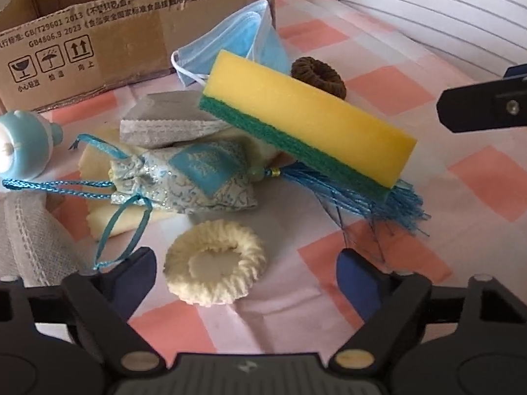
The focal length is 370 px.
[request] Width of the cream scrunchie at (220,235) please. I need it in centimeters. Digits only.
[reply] 4.5
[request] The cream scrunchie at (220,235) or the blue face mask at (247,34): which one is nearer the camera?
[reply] cream scrunchie
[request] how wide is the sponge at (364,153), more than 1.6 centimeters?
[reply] yes
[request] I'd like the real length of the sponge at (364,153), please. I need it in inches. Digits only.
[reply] 3.9
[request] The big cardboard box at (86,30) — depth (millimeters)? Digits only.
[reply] 240
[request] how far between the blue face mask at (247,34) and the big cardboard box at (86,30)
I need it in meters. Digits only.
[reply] 0.122
